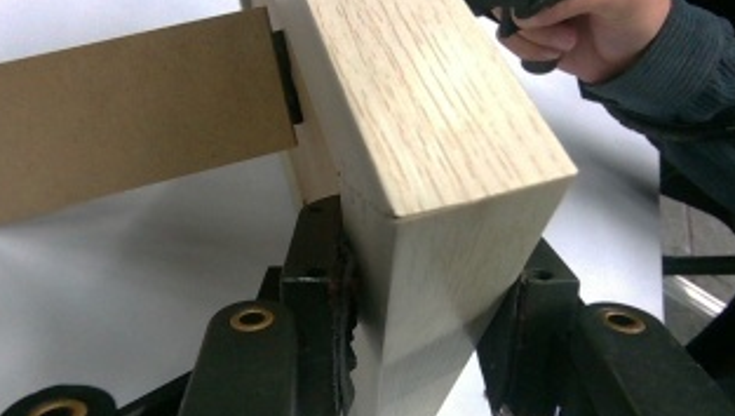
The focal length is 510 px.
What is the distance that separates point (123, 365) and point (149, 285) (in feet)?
0.12

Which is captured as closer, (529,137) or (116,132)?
(529,137)

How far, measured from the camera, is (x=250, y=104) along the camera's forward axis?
186mm

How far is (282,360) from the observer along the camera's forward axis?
6.2cm

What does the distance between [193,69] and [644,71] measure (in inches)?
9.99

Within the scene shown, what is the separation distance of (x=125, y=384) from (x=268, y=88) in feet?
0.42

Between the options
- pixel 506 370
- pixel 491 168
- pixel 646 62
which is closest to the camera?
pixel 491 168

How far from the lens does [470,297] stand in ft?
0.26

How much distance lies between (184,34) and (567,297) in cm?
15.4

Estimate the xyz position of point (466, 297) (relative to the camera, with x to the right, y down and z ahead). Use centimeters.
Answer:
(1.5, 1.4, 8.0)

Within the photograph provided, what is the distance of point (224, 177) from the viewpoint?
28.2 centimetres

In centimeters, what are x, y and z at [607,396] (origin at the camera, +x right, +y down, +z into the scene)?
(2.9, 2.3, 6.1)

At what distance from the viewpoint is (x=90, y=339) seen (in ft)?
0.67

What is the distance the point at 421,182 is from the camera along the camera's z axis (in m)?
0.06

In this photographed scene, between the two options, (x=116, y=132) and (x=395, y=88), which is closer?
(x=395, y=88)

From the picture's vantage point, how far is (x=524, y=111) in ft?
0.22

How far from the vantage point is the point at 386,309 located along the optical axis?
0.08 m

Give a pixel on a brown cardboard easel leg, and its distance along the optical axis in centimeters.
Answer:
(85, 118), 18.3 centimeters
